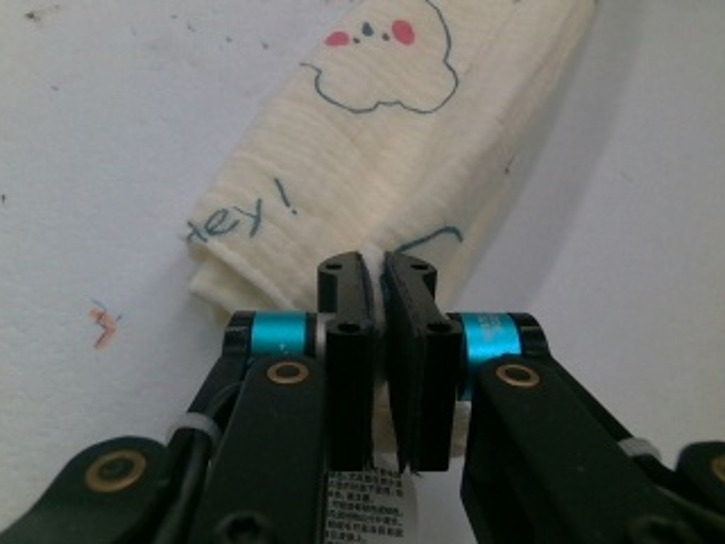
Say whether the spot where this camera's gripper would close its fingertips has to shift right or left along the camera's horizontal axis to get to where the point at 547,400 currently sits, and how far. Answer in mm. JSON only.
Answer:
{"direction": "right", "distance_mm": 24}

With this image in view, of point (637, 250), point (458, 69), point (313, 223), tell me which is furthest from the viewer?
point (458, 69)

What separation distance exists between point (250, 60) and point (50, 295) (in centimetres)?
10.8

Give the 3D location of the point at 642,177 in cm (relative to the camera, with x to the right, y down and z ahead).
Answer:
(9.3, -3.2, 17.2)

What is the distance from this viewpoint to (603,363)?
134 mm

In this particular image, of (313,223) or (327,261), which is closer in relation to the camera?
(327,261)

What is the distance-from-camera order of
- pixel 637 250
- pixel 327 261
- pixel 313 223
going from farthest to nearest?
pixel 637 250, pixel 313 223, pixel 327 261

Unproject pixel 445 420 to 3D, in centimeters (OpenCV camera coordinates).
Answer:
(1.3, 2.4, 8.0)

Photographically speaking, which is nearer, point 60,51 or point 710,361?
point 710,361

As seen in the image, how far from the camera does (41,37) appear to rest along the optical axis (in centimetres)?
17.0

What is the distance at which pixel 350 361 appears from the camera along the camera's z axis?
0.08 meters

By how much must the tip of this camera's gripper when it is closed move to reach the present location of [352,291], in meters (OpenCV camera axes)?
(-0.003, -0.004, -0.023)

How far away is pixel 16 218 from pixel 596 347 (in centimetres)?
16.4

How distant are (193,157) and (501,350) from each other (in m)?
0.11

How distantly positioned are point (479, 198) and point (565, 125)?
5.7cm

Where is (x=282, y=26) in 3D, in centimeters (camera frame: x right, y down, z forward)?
(-3.2, -9.6, 19.0)

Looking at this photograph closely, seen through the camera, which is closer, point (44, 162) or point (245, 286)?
point (245, 286)

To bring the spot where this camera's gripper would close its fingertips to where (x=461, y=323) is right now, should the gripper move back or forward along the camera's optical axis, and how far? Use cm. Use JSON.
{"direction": "back", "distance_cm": 2.8}

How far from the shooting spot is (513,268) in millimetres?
145

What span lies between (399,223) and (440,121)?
0.177ft

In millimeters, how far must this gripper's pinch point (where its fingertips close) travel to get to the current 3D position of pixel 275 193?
39

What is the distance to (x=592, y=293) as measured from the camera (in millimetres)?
145

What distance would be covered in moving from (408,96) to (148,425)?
0.13 m

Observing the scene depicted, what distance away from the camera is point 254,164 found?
0.432 feet

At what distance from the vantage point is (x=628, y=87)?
0.20m

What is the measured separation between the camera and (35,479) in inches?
3.95

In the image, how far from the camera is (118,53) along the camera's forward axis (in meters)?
0.17
